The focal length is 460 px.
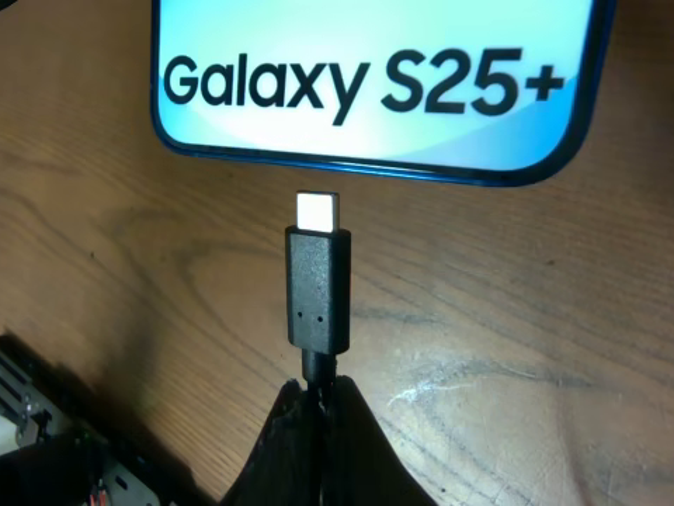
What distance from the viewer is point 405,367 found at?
277 mm

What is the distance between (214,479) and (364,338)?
0.177 m

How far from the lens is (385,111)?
72mm

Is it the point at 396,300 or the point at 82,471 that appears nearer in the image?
the point at 396,300

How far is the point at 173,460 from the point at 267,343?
0.475ft

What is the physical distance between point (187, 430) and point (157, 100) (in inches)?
13.21

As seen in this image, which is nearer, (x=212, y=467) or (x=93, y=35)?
(x=212, y=467)

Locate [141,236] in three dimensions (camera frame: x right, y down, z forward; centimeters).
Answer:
(-17.1, -1.4, 38.5)

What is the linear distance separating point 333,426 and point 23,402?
0.482 m

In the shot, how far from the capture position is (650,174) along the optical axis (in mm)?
221

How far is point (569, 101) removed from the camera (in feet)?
0.211

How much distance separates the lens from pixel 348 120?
0.243ft

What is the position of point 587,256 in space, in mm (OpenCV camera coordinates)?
(123, 2, 233)

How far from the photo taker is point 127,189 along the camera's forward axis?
1.287ft

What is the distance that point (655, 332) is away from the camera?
0.220 metres

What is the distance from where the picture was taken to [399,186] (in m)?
0.278

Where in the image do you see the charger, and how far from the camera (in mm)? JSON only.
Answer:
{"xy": [318, 293], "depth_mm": 88}

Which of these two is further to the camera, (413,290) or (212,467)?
(212,467)
